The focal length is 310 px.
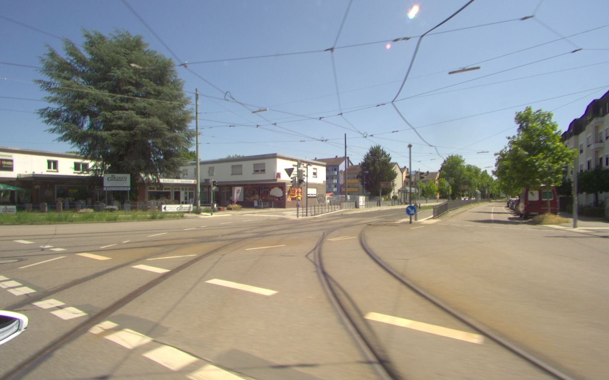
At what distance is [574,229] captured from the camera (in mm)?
15986

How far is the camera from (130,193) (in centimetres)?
3219

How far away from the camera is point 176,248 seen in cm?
935

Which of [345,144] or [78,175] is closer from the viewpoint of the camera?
[78,175]

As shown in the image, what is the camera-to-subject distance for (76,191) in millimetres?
37686

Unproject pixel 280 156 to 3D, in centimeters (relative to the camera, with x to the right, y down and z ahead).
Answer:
(-324, -433, 4170)

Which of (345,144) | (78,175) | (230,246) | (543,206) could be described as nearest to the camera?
(230,246)

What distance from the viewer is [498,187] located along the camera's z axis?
66.2 metres

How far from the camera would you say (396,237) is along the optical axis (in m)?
12.2

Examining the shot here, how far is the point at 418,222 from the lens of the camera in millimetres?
19577

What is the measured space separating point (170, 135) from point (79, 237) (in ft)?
68.0

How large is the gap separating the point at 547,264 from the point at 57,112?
37.7 metres

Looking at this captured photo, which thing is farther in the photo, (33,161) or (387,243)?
(33,161)

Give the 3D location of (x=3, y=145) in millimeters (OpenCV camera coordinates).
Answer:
(-33294, -4735, 34704)

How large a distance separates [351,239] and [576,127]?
51328 mm

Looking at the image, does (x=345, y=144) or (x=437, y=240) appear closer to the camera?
(x=437, y=240)

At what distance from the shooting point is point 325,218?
23.9 m

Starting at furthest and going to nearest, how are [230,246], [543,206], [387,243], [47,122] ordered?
[47,122]
[543,206]
[387,243]
[230,246]

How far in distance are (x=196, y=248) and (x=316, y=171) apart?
4181 cm

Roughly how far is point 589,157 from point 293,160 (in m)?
37.1

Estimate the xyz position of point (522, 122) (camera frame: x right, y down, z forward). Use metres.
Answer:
(14.74, -4.36, 21.20)

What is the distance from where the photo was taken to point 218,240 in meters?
11.1

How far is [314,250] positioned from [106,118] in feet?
93.1
